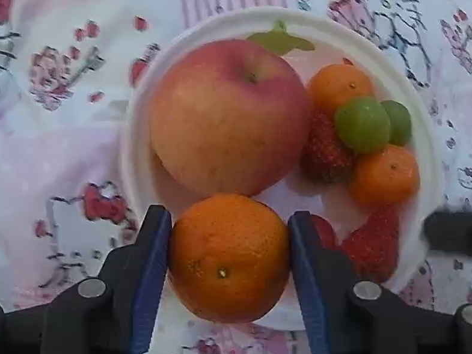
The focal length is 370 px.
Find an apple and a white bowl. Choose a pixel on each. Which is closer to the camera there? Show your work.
Apple: pixel (230, 110), depth ≈ 15.2 cm
White bowl: pixel (147, 184), depth ≈ 18.4 cm
Compare the depths: 15.2 < 18.4
Closer: apple
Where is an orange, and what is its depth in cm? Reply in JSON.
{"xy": [230, 243], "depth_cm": 10.5}
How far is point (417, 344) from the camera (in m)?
0.060
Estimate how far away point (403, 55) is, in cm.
25.4
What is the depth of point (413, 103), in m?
0.234
